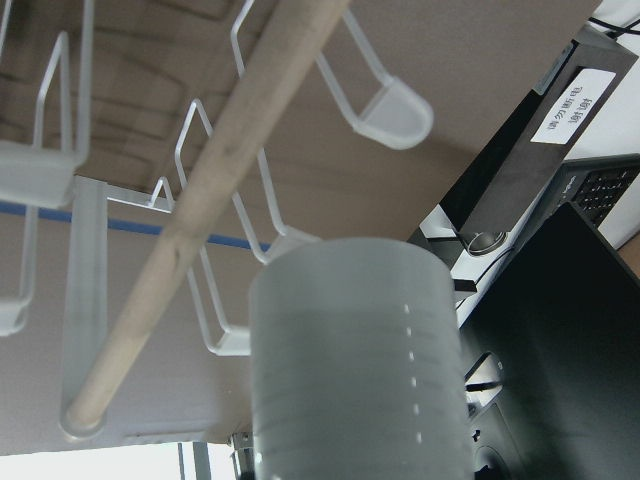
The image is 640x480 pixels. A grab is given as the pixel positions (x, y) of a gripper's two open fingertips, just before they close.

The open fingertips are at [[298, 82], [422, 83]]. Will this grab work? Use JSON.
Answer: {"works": true}

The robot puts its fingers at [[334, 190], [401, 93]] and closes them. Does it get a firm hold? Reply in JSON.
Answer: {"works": false, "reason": "finger_hits_object"}

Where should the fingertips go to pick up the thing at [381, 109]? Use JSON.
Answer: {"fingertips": [[339, 123], [402, 19]]}

